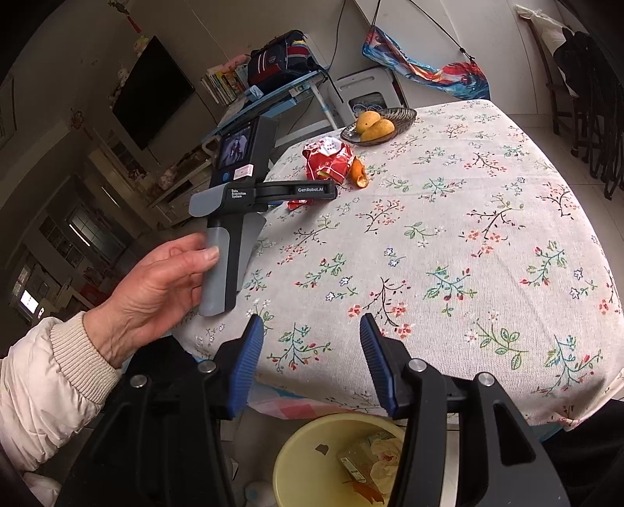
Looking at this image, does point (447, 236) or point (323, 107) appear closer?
point (447, 236)

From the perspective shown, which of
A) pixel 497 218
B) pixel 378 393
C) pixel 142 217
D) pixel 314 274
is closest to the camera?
pixel 378 393

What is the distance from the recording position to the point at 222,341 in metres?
0.229

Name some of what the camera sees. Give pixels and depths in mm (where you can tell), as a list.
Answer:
- bag [327, 162]
- yellow bin [312, 460]: 313 mm

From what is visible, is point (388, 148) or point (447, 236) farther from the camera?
point (388, 148)

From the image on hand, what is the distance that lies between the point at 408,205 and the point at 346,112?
1.212 metres

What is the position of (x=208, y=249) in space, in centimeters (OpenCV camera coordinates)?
(-10.0, -1.2, 21.9)

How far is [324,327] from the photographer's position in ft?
0.607

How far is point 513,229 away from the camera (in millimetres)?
144

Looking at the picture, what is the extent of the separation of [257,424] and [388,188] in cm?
69.6

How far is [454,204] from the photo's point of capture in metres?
0.197

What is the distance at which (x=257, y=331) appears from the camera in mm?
109

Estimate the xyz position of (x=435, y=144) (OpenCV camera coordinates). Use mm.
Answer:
(177, -167, 280)

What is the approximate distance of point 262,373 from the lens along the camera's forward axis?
0.649 ft

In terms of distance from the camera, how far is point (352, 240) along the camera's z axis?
23.8 cm

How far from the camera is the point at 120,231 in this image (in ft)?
11.617

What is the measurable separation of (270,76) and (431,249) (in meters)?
1.163

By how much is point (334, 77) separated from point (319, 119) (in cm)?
31.1
